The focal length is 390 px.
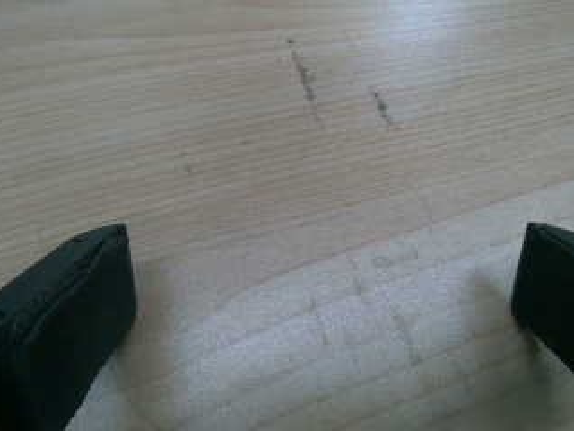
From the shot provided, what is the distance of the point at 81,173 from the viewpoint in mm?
116

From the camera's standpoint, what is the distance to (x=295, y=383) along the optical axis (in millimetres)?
90

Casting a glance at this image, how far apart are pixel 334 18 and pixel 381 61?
2.7 centimetres

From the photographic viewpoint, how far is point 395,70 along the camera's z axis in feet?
0.437

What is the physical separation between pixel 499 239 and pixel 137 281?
0.097 m

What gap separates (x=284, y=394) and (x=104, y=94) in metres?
0.109

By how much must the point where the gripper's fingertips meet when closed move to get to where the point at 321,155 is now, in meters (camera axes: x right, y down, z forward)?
(0.002, -0.026, 0.004)

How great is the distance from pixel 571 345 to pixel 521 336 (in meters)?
0.022

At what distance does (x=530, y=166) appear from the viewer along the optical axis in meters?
0.116

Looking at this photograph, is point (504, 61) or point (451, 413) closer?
point (451, 413)

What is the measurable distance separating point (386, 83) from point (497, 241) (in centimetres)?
6.2

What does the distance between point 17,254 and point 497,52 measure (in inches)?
6.52

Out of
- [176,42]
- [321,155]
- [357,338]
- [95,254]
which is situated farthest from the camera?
[176,42]

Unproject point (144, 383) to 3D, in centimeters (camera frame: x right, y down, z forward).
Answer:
(-3.3, 3.9, 9.0)

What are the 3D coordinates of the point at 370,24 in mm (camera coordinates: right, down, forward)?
(31, -71, 144)

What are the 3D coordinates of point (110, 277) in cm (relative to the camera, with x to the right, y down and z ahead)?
(-3.4, 1.2, 7.5)

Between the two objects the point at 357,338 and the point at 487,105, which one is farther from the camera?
the point at 487,105

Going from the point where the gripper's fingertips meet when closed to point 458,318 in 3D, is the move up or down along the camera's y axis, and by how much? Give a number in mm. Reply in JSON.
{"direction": "down", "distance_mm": 18}

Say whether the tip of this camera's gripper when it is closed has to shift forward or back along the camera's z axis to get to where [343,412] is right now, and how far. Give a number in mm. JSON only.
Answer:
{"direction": "back", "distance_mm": 27}

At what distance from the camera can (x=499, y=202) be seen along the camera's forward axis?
111mm

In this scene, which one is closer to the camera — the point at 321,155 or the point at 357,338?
the point at 357,338

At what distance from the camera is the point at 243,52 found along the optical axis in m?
0.138

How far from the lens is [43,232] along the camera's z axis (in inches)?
4.22

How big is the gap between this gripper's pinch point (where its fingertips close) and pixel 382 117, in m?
0.046

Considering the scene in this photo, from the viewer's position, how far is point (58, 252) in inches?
2.82

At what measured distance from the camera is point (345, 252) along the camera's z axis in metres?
0.104

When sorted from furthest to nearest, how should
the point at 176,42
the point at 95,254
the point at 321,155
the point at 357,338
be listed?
the point at 176,42 > the point at 321,155 > the point at 357,338 > the point at 95,254
